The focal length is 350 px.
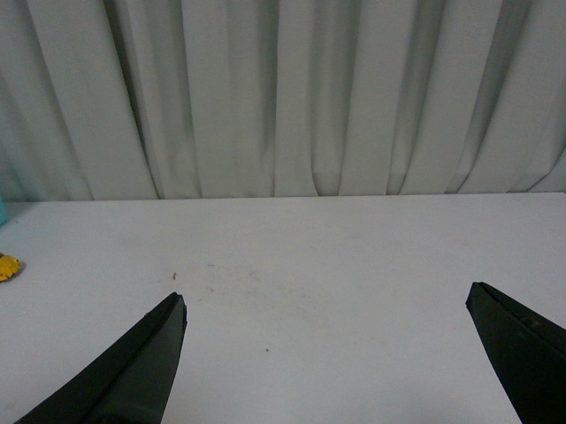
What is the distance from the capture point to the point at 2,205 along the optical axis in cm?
60.4

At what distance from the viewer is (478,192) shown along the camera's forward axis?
0.67m

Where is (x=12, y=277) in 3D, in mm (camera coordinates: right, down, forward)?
(-377, 86, 486)

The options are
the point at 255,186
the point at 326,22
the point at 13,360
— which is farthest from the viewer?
the point at 255,186

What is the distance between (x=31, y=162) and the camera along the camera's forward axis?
604 millimetres

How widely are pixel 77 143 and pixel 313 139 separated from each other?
1.293ft

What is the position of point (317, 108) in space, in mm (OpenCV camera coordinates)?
(56, -174, 566)

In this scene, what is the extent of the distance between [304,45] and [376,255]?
323mm

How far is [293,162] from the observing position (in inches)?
23.90

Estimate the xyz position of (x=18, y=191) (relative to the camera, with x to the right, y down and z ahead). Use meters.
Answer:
(-0.488, -0.046, 0.642)

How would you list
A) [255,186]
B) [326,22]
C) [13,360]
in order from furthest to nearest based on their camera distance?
[255,186] > [326,22] > [13,360]

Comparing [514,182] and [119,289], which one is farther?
[514,182]

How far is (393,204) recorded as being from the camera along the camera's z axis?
2.106 feet

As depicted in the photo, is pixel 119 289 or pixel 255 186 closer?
pixel 119 289

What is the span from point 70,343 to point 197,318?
142 millimetres

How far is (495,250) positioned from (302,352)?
35.1 cm

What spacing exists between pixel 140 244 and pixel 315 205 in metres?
0.30

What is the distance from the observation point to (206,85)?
527 mm

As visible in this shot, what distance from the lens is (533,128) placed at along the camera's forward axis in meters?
0.58

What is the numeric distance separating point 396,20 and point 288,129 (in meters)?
0.22

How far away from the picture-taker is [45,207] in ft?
2.10

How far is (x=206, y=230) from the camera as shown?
57.6cm
